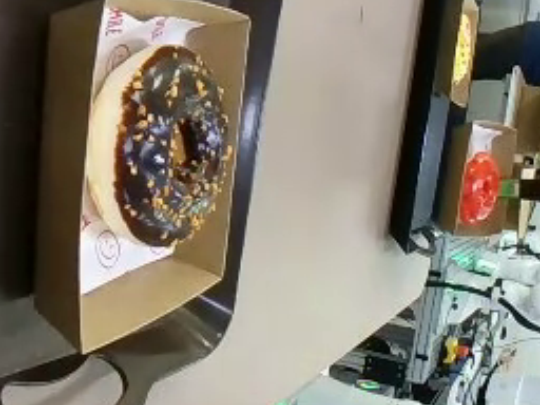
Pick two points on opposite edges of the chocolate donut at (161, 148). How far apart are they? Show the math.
True size ≈ 8.9 cm
Edge pixels: (160, 47), (160, 245)
Size in the image = 245 − 47 = 198 px
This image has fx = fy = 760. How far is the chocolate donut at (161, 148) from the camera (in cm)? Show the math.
Distance = focal length × true size ÷ size in the image = 760 × 8.9 ÷ 198 = 34.2 cm
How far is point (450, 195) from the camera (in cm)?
117.7
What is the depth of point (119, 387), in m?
0.36
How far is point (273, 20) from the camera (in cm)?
44.2
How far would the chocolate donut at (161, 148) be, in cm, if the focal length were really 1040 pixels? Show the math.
Distance = focal length × true size ÷ size in the image = 1040 × 8.9 ÷ 198 = 46.7 cm
